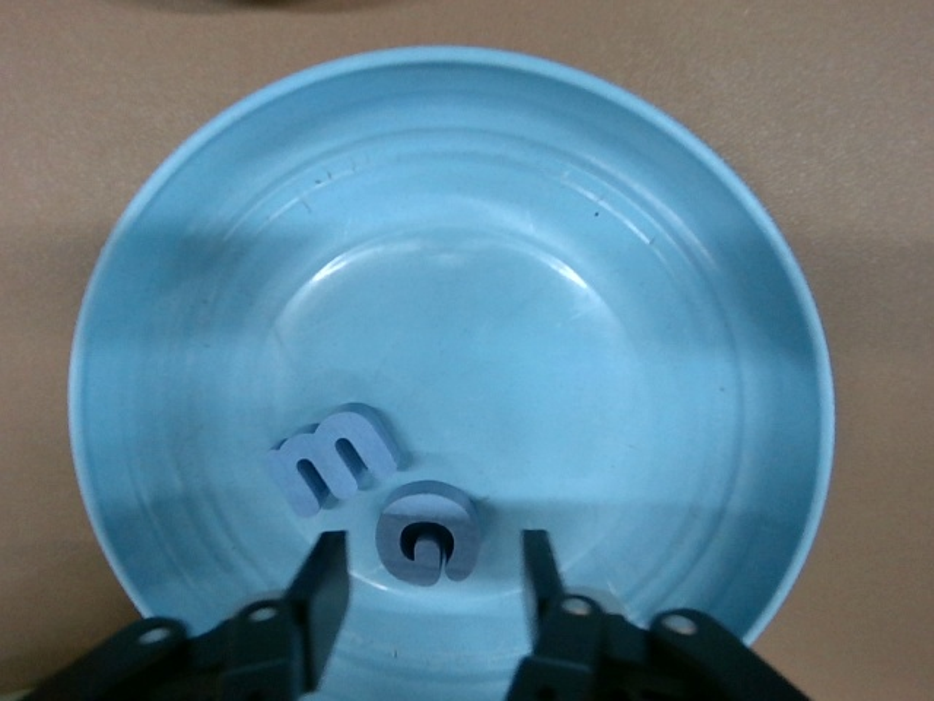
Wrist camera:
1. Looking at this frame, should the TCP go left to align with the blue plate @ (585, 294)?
no
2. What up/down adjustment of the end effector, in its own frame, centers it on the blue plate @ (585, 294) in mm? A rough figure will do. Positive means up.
+76
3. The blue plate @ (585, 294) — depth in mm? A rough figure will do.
155
